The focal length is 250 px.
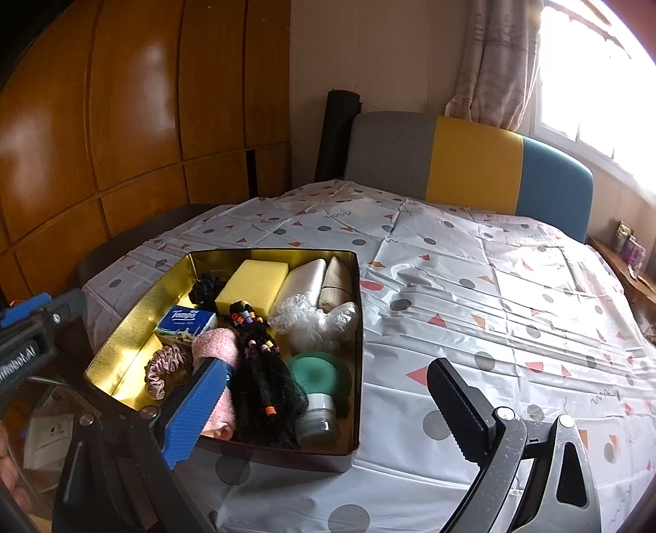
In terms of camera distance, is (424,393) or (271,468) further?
(424,393)

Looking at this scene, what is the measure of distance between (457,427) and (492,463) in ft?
0.105

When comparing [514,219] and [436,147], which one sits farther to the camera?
[436,147]

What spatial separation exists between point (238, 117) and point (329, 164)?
1.693 ft

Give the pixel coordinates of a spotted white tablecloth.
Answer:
(492,308)

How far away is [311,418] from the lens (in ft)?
0.553

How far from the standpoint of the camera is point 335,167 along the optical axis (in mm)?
1115

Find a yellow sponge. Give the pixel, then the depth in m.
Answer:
[252,285], 0.314 m

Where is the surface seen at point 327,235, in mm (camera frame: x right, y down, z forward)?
(3, -106, 520)

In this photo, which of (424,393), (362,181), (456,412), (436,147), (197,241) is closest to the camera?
(456,412)

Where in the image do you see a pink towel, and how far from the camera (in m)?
(217,349), 0.218 m

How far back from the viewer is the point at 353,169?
3.364 feet

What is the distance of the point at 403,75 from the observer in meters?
0.881

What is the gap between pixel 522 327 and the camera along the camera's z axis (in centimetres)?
29.6

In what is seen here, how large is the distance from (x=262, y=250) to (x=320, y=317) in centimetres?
17.0

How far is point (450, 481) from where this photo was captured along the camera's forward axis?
14.3 cm

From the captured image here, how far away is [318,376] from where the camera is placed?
202 millimetres

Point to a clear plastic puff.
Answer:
[312, 320]

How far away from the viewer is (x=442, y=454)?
0.166 meters

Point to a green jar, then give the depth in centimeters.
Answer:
[318, 373], 20.6 centimeters

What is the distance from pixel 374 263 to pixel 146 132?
3.053 feet

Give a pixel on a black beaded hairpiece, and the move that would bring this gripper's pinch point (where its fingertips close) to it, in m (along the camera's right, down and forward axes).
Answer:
(263, 369), offset (-0.054, 0.033, 0.069)

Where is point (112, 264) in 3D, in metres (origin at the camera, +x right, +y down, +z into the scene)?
(-0.529, -0.055, 0.458)
